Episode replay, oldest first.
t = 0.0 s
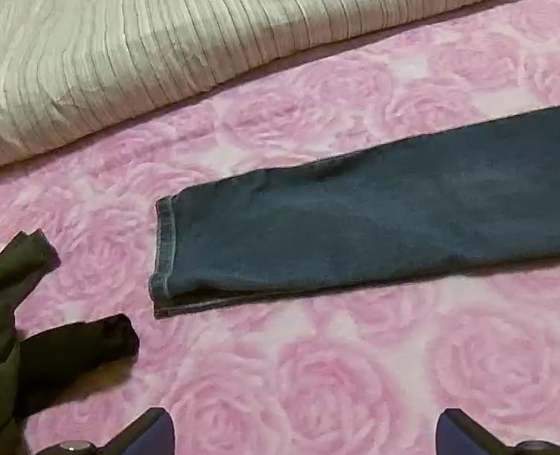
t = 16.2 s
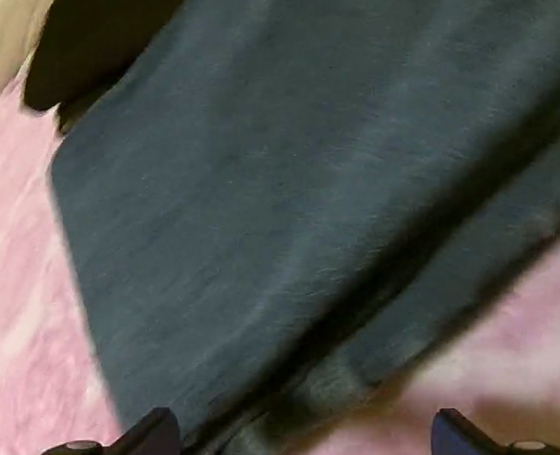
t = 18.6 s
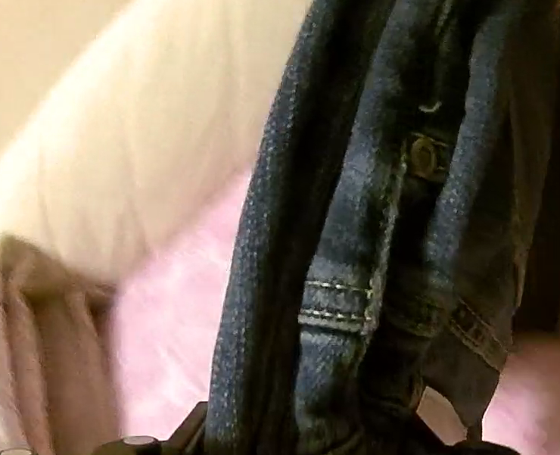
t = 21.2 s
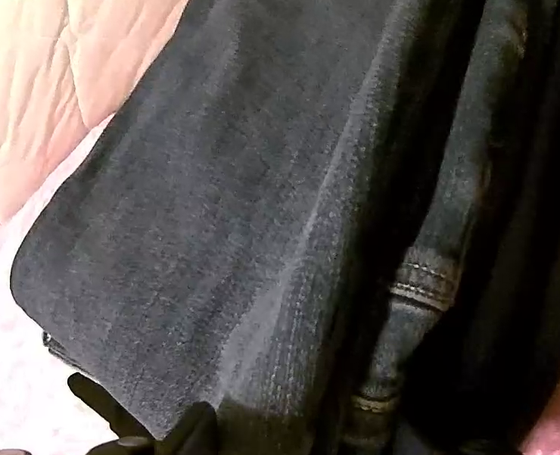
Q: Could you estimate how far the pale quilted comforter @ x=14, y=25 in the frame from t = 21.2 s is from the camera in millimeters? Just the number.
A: 459
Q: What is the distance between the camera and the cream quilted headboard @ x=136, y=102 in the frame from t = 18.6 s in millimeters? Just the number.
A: 766
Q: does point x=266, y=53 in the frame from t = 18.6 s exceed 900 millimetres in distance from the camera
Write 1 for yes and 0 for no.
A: 0
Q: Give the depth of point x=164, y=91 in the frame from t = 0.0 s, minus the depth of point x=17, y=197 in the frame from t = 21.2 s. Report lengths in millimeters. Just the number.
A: 141
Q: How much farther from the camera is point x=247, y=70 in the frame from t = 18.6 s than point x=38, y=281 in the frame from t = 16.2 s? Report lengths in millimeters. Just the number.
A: 331
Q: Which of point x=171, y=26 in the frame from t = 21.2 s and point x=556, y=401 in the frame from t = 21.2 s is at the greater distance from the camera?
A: point x=171, y=26 in the frame from t = 21.2 s
